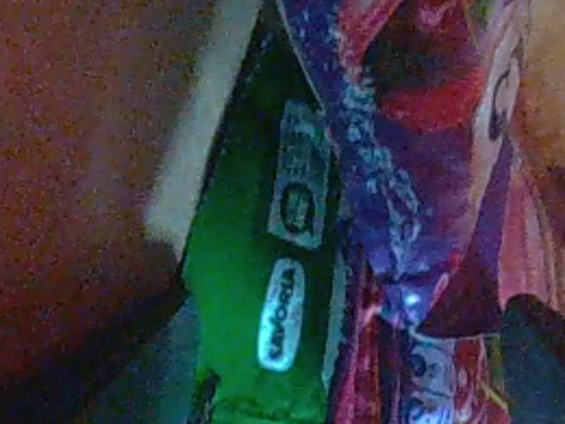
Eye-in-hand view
Looking at this photo, would you say the surface at (390, 133) is nearer to the camera than the surface at (153, 294)? Answer: Yes.
At what distance from the camera does the surface at (381, 320) appear, in mm? Tell me briefly. Answer: Somewhere near 157 mm.
Would the surface at (185, 303) be more than 220 mm from the camera in this shot? Answer: No.
I'd like the distance from the camera to the surface at (396, 405). [mm] Tell me briefly. Answer: Somewhere near 155 mm.
Camera distance of the surface at (516, 342), in mm? Tell me briefly. Answer: Around 138 mm.
Quick one: depth of the surface at (372, 157), in mm? Answer in a sentence. Answer: I'd estimate 125 mm.
How far is the surface at (516, 342) from the surface at (381, 320), in mm? Tell me briefly. Answer: Looks like 28 mm.
